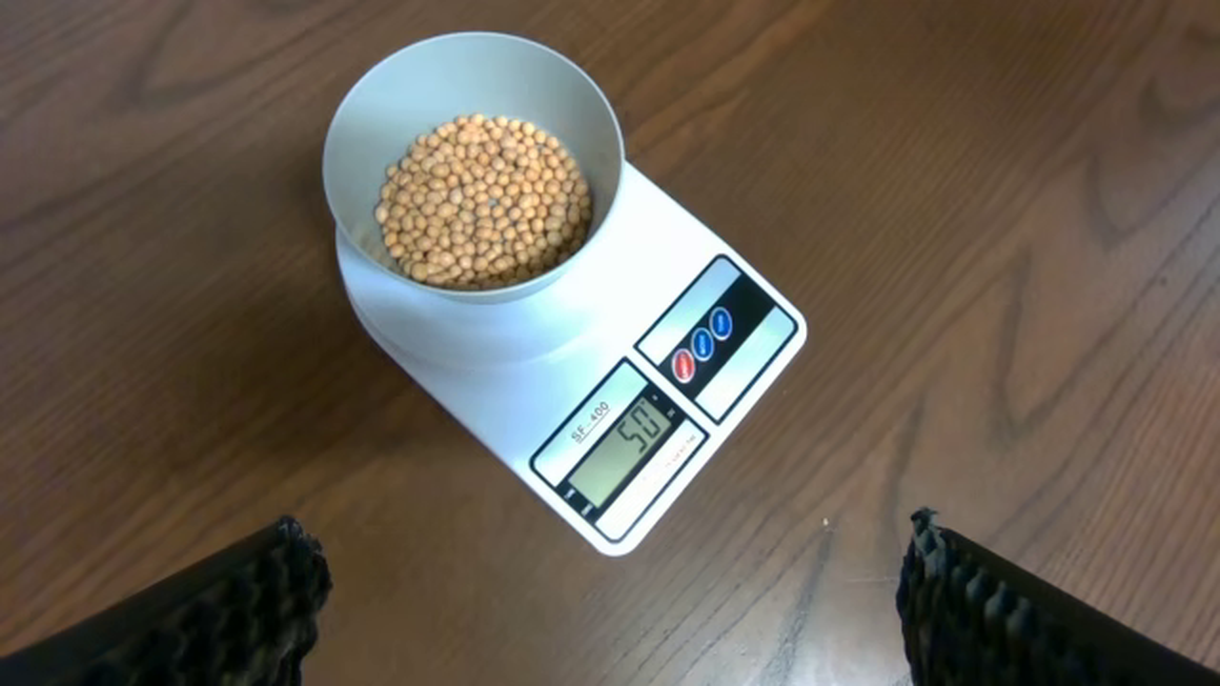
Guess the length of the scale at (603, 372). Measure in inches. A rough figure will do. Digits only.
9
